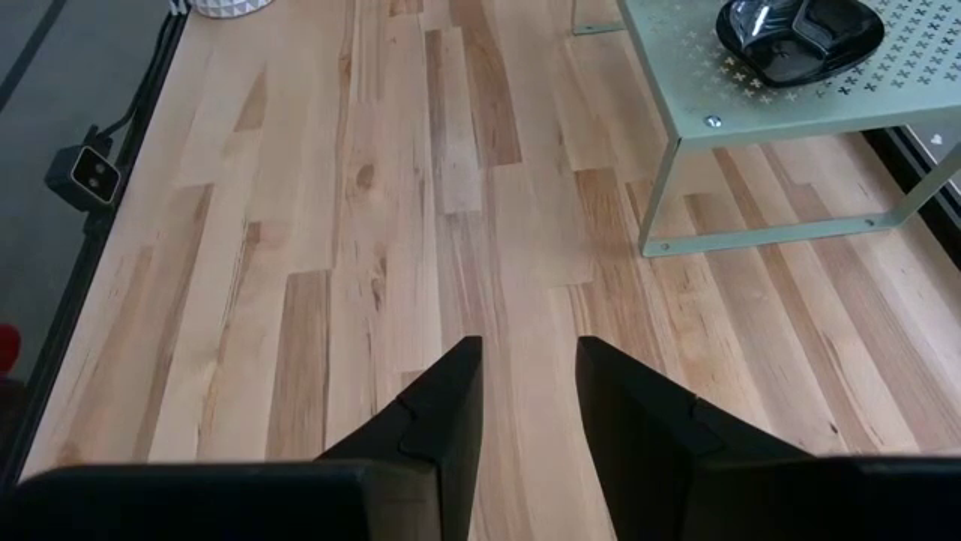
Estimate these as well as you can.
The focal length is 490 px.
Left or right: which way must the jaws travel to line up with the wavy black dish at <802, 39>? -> right
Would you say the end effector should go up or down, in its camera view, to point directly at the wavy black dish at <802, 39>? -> up
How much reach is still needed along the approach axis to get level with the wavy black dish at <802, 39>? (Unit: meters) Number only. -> 0.223
